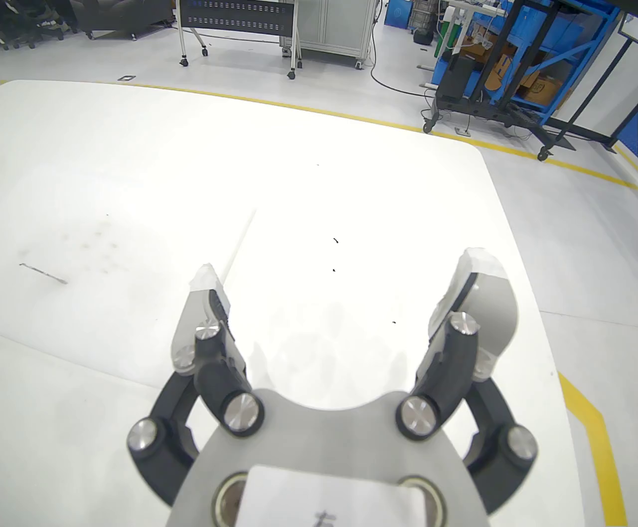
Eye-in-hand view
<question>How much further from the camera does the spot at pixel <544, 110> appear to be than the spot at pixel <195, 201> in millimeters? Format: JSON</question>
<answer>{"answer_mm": 1774}</answer>
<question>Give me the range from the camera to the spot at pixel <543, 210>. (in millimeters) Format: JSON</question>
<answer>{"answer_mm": 1416}</answer>
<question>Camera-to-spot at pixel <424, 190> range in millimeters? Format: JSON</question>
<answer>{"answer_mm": 336}</answer>
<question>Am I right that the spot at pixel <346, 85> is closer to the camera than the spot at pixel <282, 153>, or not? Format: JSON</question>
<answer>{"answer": false}</answer>
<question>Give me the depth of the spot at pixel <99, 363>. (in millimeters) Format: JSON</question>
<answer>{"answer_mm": 174}</answer>
